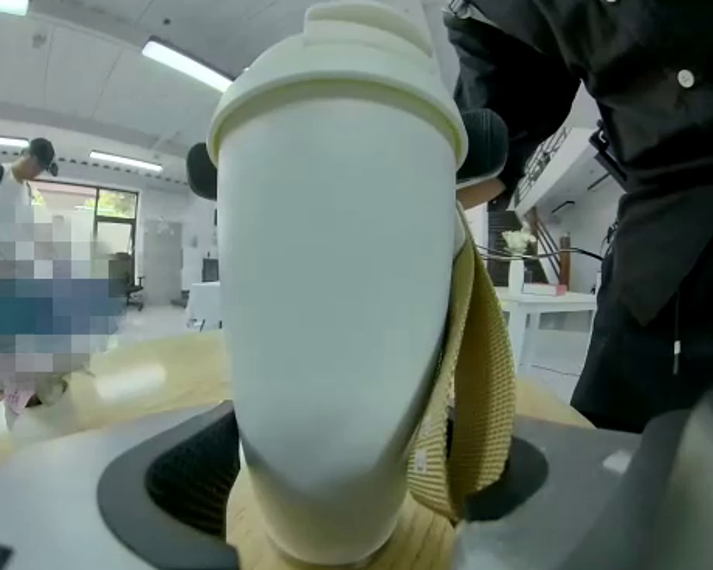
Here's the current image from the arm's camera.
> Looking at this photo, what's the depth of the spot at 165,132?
about 2.53 m
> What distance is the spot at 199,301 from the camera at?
about 2.18 m
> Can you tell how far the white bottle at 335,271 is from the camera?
about 0.05 m
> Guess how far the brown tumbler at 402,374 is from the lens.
I can't tell, because I don't see any brown tumbler.
